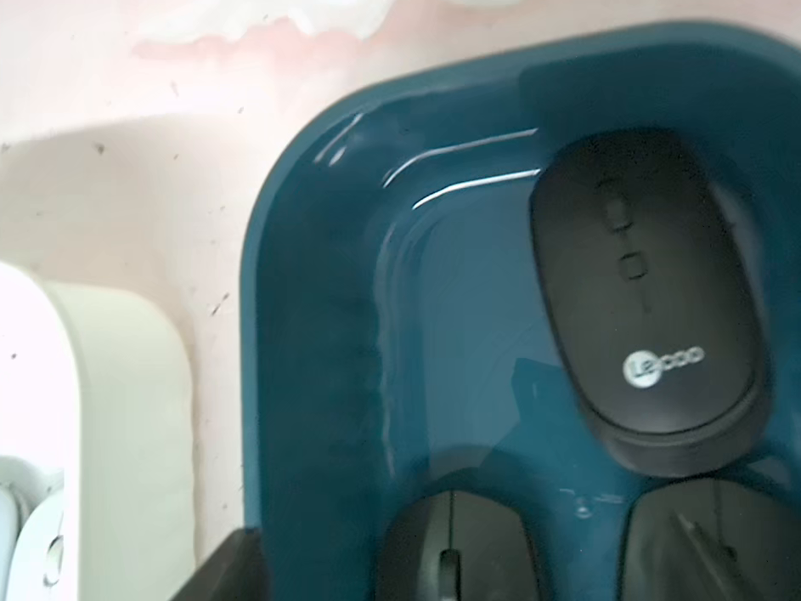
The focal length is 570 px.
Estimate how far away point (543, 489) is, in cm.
19.2
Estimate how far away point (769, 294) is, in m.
0.174
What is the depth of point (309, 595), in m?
0.170
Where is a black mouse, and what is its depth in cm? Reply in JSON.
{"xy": [643, 279], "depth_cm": 16.2}
